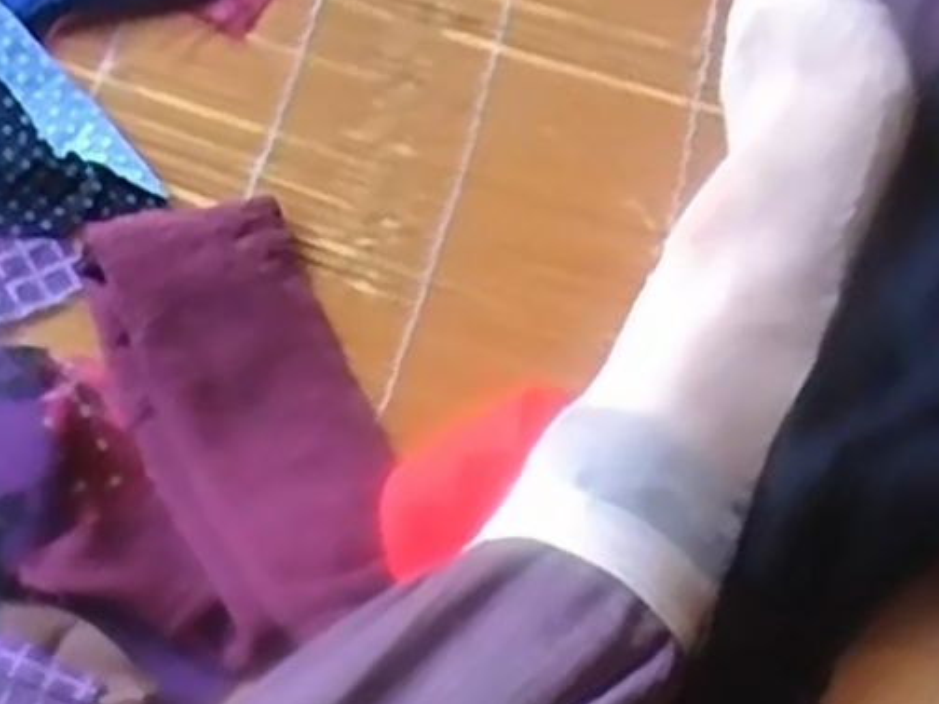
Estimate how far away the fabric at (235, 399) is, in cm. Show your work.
Opposite edges: (152, 210), (341, 617)
Real size ≈ 13.5 cm
Size in pixels = √((341 - 152)² + (617 - 210)²) = 449 px
Focal length ≈ 1410 px
Distance = focal length × real size / size in pixels = 1410 × 13.5 / 449 = 42.4 cm
